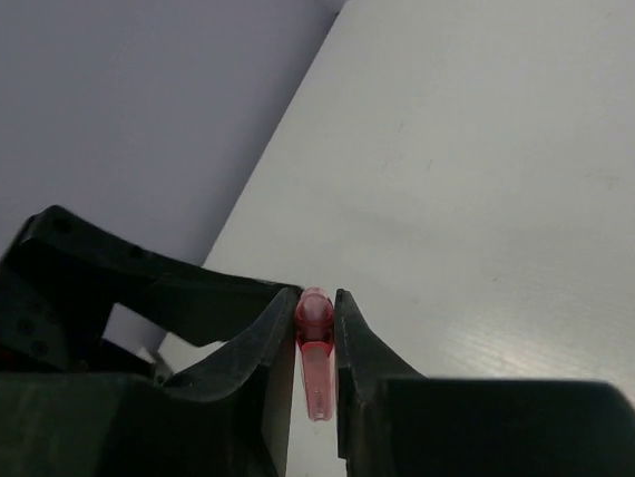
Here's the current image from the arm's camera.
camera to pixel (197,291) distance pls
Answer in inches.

7.8 inches from the camera.

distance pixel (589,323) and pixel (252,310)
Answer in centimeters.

Close to 23.6 centimeters.

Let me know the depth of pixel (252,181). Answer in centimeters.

That's 74.5 centimeters.

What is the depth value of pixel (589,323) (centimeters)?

The depth is 29.3 centimeters.

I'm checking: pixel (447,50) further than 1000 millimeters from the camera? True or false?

false

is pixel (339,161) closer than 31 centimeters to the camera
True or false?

false

